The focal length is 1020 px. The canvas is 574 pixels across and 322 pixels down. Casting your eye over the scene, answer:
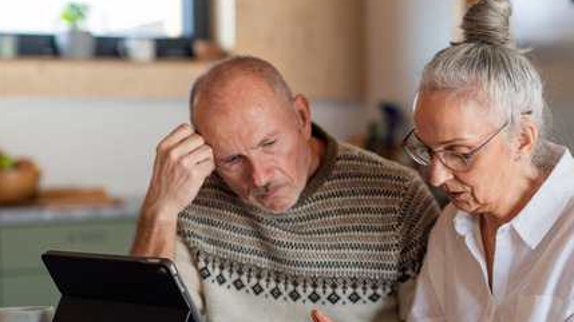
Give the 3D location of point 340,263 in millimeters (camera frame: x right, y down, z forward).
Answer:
(111, 213, 2095)

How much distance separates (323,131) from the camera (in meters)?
2.26

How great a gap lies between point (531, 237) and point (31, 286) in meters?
2.52

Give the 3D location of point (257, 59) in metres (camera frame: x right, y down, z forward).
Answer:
(-0.06, -0.21, 2.14)

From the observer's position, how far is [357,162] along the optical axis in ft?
7.27

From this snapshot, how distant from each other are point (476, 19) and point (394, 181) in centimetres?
50

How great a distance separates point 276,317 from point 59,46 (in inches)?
106

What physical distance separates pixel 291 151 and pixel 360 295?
0.33 m

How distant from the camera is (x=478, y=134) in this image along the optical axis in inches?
66.4

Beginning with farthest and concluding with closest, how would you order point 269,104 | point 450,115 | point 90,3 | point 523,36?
point 90,3 → point 523,36 → point 269,104 → point 450,115

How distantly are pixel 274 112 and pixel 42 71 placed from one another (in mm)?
2431

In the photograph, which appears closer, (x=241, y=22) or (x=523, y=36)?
(x=523, y=36)

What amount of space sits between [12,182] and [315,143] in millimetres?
2070

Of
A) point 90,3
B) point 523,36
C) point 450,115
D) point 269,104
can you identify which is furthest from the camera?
point 90,3

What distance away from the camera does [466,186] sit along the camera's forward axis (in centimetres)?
171

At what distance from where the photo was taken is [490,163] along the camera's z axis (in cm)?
169

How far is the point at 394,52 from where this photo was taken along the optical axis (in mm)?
4916

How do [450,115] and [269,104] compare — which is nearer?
[450,115]

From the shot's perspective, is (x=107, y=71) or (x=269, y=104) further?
(x=107, y=71)

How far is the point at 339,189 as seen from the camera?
2176 mm

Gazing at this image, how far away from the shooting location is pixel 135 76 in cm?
447

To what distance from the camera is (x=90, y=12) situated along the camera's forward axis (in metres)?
4.60

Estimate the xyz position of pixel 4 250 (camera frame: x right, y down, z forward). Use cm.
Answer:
(-103, 33, 373)
